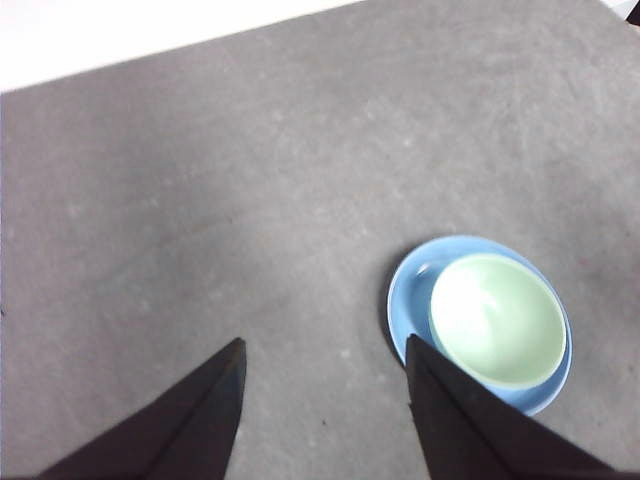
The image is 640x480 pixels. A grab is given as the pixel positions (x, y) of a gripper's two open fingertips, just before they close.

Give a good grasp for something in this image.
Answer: [[447, 256], [462, 291]]

